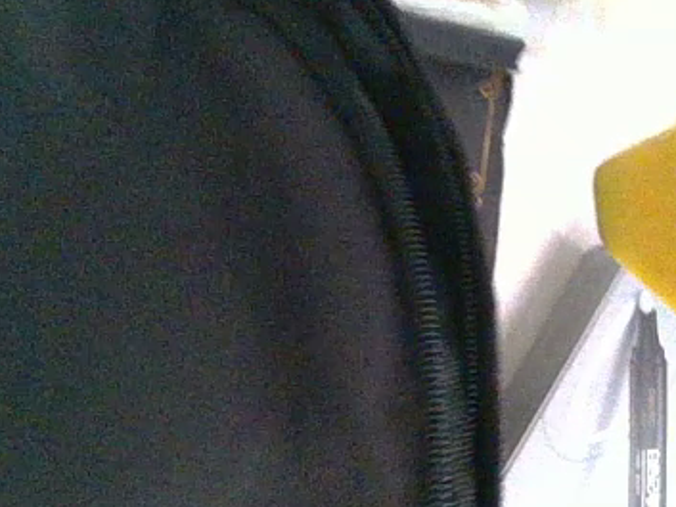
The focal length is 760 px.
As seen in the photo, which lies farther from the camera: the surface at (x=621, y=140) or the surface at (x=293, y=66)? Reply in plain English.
Of the pair the surface at (x=621, y=140) and the surface at (x=293, y=66), the one farther out is the surface at (x=621, y=140).
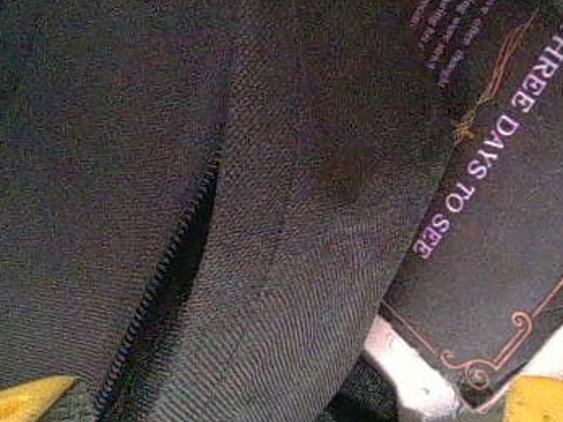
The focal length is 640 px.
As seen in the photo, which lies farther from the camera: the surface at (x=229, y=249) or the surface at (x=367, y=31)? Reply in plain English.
Of the pair the surface at (x=229, y=249) and the surface at (x=367, y=31), the one farther out is the surface at (x=367, y=31).
